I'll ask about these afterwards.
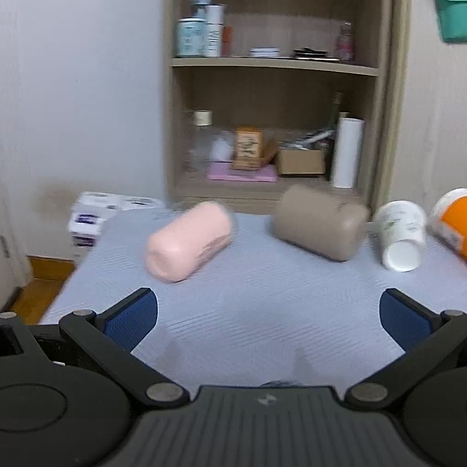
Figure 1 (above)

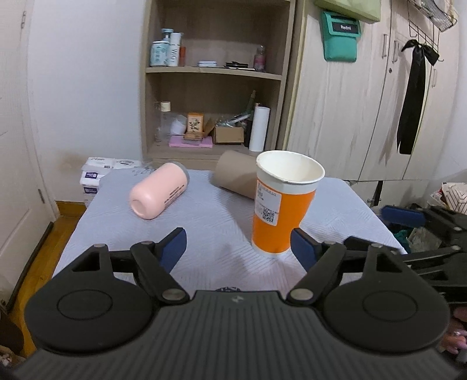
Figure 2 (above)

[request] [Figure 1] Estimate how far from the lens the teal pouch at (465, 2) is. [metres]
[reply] 0.529 m
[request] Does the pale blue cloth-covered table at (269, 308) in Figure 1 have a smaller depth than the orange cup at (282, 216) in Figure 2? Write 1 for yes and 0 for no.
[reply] 0
